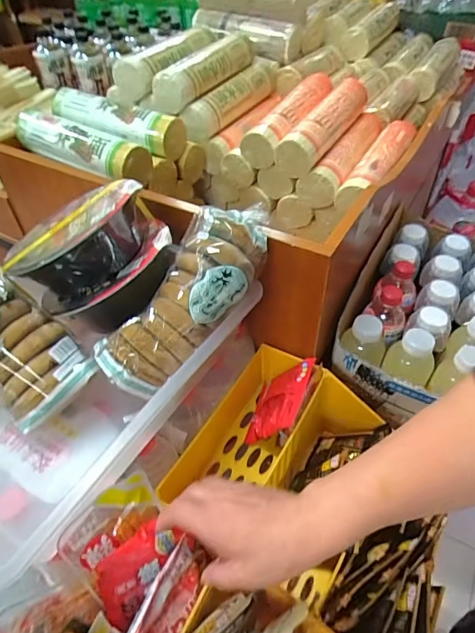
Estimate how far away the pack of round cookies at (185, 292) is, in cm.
45.0
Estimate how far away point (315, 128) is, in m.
0.686
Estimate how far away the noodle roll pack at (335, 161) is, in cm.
73.8
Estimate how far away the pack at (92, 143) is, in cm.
67.0
